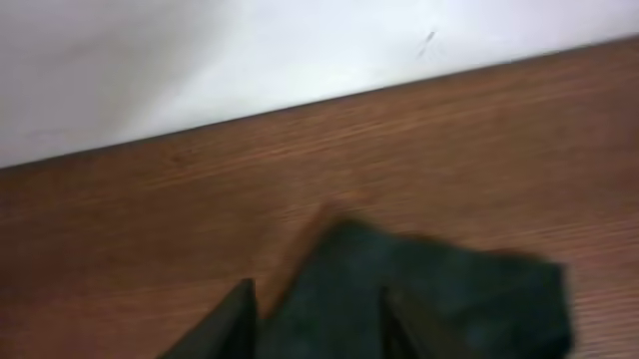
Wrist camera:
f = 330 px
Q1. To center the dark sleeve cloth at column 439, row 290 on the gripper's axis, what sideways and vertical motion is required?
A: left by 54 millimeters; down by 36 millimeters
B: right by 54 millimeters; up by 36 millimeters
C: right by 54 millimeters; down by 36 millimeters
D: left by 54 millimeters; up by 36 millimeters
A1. C

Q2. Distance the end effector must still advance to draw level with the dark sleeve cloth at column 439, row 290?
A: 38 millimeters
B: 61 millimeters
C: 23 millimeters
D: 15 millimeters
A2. A

